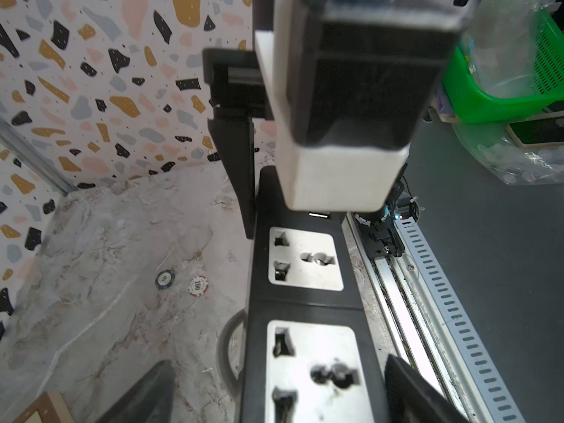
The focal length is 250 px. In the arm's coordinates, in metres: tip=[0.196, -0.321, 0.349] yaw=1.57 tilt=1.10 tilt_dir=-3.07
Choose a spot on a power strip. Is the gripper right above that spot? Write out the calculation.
Power strip: at (318, 407)
Going straight down, the gripper lands at: (281, 371)
Offset right in the image ≈ 0.013 m
Offset up in the image ≈ -0.011 m
Image right, in the arm's axes = (cos(yaw), sin(yaw)) = (cos(1.57), sin(1.57)) = (0.001, 1.000)
Image up, in the arm's axes = (-sin(yaw), cos(yaw)) = (-1.000, 0.001)
Move = offset right × image right + offset up × image up = 0.013 × (0.001, 1.000) + (-0.011) × (-1.000, 0.001) = (0.011, 0.013) m
New position = tip + move = (0.196, -0.321) + (0.011, 0.013) = (0.207, -0.308) m
Length of the move = √(0.011² + 0.013²) = 0.017 m
Lined up (within 0.02 m)? 0.017 < 0.02, so yes
